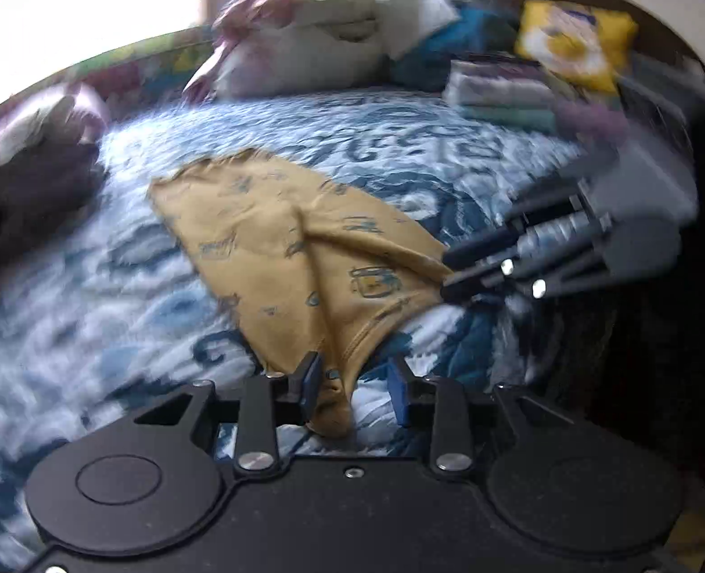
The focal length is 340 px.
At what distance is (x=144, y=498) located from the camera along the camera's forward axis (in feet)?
0.141

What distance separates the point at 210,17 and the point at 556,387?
6.562ft

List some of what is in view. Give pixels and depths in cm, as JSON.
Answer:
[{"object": "mustard-yellow garment", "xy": [273, 239], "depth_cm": 22.7}, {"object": "yellow cushion", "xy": [574, 41], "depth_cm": 59.3}, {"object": "blue-and-white quilt", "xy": [107, 275], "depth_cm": 20.5}]

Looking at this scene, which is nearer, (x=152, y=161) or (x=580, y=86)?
(x=152, y=161)

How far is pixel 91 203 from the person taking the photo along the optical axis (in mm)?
328

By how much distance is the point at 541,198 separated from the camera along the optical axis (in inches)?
7.02

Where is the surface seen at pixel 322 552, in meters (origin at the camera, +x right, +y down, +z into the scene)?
(-0.005, 0.041, 0.039)

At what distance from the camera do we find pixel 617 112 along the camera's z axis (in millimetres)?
557

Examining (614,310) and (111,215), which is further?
(111,215)

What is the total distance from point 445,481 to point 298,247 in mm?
181

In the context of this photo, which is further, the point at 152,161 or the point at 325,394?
the point at 152,161

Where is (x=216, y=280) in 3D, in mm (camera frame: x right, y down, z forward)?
(-84, -4, 197)

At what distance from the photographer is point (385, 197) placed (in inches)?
11.47

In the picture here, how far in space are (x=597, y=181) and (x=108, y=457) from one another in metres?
0.248

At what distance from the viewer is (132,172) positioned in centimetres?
40.0

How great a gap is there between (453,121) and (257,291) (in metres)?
0.531

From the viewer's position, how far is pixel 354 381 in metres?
0.153

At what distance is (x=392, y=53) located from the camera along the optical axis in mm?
916
